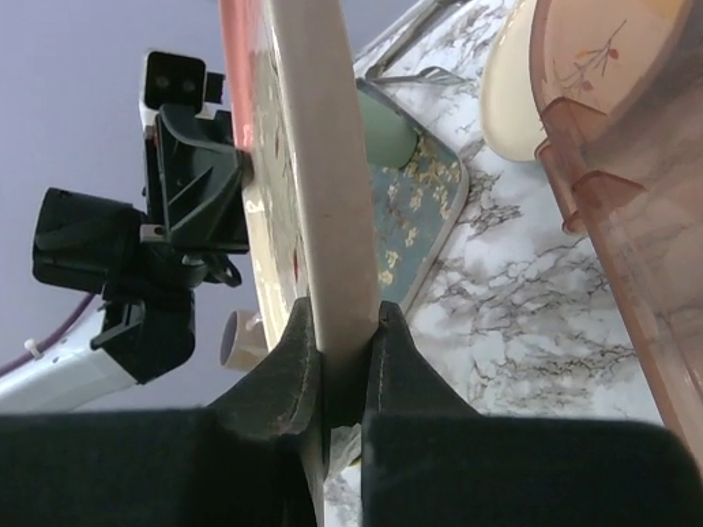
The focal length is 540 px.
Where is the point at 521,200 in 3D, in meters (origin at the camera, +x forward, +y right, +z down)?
(0.458, 0.148, -0.055)

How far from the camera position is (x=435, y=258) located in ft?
1.816

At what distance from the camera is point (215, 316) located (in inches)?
36.64

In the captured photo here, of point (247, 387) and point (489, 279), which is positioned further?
point (489, 279)

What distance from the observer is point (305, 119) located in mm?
96

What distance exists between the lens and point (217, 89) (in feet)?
1.295

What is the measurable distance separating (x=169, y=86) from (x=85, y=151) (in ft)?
1.797

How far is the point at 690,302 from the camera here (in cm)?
30.3

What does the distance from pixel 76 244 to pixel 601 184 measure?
13.58 inches

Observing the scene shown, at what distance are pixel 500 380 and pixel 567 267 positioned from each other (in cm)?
10.6

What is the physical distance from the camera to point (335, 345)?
4.14 inches

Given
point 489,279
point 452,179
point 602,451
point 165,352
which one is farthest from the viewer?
point 452,179

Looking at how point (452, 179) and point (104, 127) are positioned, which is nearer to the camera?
point (452, 179)

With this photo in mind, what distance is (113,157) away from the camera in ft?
2.815

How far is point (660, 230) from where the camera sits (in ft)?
1.084

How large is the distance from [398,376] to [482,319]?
1.284 ft

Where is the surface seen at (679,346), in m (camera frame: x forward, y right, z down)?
(0.303, 0.191, 0.049)

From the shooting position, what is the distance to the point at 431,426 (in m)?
0.033

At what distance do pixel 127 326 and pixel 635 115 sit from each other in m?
0.412

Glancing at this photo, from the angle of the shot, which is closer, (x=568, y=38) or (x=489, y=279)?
(x=568, y=38)

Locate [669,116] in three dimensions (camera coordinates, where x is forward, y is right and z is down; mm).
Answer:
(343, 213, -99)

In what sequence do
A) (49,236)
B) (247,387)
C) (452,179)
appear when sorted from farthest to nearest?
(452,179)
(49,236)
(247,387)

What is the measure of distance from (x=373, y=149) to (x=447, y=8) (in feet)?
0.699
